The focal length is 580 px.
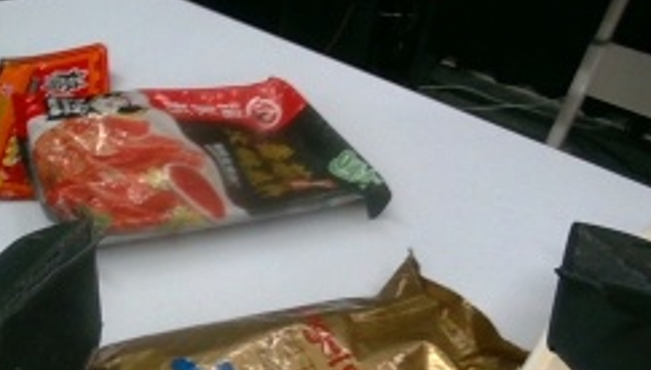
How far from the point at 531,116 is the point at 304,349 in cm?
204.4

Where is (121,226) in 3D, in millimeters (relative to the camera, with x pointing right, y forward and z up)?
(-103, 285, -21)

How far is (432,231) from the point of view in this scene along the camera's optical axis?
14.68 inches

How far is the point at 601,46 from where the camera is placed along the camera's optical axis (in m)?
1.634

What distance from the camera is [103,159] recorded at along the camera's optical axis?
0.329m

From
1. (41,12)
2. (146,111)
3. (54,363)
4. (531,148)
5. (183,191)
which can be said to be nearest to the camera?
(54,363)

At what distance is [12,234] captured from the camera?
303mm

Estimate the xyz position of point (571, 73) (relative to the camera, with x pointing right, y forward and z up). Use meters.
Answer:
(0.857, 2.174, 0.386)

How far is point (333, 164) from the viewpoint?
0.380 meters

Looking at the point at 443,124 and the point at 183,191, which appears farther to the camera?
the point at 443,124

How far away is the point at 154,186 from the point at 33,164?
0.069 metres

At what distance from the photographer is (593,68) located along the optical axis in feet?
5.455

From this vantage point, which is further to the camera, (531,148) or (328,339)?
(531,148)

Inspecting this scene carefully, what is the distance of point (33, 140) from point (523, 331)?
291 mm

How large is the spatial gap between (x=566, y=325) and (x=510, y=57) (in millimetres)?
2316

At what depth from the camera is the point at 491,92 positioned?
2248mm

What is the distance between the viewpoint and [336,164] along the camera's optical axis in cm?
37.8

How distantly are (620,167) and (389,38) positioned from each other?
2.689ft

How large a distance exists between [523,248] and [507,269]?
0.028 metres

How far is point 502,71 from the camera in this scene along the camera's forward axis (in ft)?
7.565

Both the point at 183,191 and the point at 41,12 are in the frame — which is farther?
the point at 41,12

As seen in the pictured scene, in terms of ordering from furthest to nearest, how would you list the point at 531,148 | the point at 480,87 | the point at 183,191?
the point at 480,87, the point at 531,148, the point at 183,191

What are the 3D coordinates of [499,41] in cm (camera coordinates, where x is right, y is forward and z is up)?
(63.3, 226.6, 52.4)
